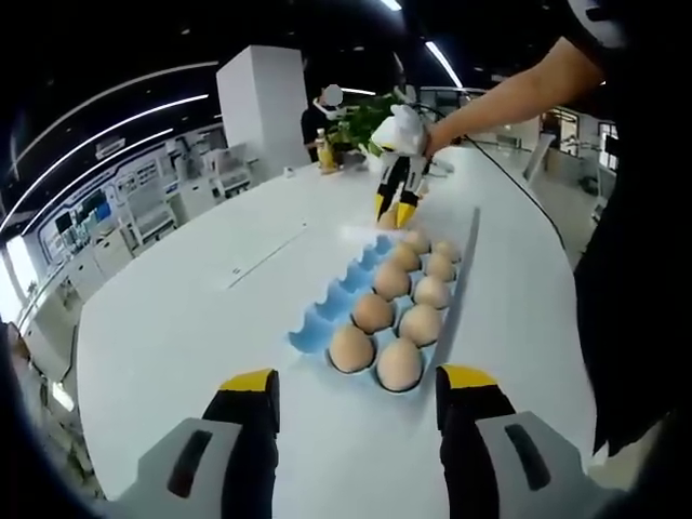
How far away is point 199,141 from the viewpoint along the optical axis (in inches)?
138.62

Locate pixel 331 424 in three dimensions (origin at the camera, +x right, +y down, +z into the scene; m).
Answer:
(-0.018, 0.145, 0.168)

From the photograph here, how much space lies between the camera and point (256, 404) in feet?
0.248

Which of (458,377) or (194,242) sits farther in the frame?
(194,242)

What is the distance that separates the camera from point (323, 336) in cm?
23.4

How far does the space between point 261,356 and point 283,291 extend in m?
0.116

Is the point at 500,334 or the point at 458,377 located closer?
the point at 458,377

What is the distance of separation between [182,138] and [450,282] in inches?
210.29

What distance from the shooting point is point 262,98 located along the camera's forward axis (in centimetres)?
235.2

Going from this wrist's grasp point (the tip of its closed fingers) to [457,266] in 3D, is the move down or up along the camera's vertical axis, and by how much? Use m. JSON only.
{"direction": "up", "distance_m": 0.047}

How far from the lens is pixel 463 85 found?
344.2 cm

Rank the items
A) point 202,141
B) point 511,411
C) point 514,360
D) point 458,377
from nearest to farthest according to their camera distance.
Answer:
point 511,411 → point 458,377 → point 514,360 → point 202,141

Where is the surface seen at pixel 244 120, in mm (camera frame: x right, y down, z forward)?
(-1552, -2084, 2584)

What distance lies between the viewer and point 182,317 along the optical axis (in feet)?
1.004

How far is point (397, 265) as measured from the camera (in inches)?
10.67

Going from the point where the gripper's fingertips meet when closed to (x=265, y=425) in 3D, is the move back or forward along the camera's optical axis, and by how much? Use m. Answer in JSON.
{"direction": "back", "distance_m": 0.053}

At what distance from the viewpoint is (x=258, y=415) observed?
7.0cm

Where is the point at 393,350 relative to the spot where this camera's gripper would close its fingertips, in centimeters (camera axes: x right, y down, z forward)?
(3.8, 2.4, 5.8)

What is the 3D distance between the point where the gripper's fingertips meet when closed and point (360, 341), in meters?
0.077

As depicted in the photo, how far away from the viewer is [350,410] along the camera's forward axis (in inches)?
7.04

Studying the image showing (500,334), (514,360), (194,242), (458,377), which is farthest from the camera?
(194,242)

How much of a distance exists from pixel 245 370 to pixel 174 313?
0.222m

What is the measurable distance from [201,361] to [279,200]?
61.5cm

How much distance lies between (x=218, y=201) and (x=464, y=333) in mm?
2689

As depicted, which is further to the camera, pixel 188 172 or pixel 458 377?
pixel 188 172

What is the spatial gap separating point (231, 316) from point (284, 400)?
166 mm

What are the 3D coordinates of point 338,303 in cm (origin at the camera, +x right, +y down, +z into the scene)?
(-1.5, 4.7, 26.9)
